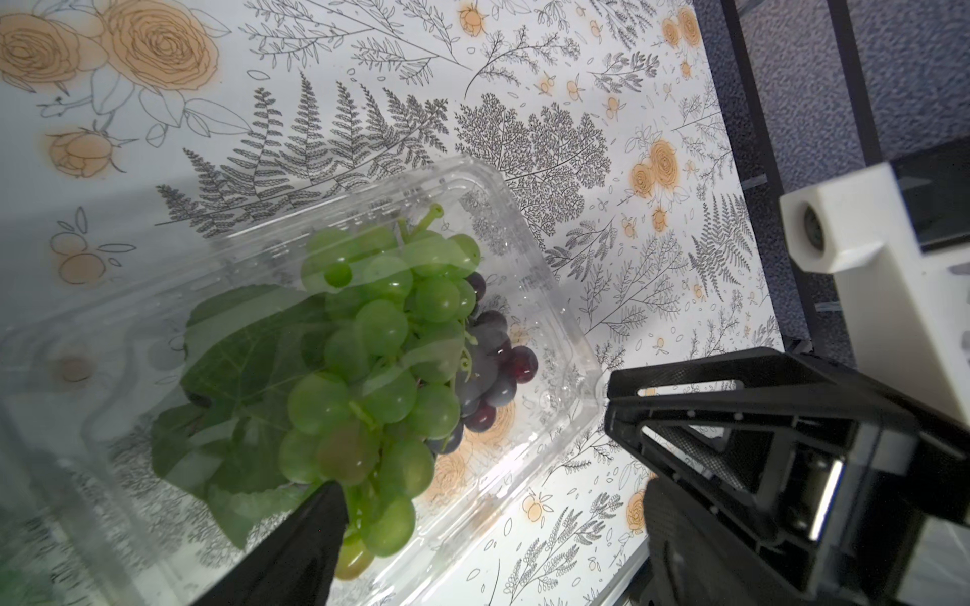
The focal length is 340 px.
the lid @ (461,188) left/right of gripper: left
forward reach from the jaw tips to the lid @ (461,188): 16.6 cm
Hand cam up/down from the gripper axis for the lid @ (461,188): up
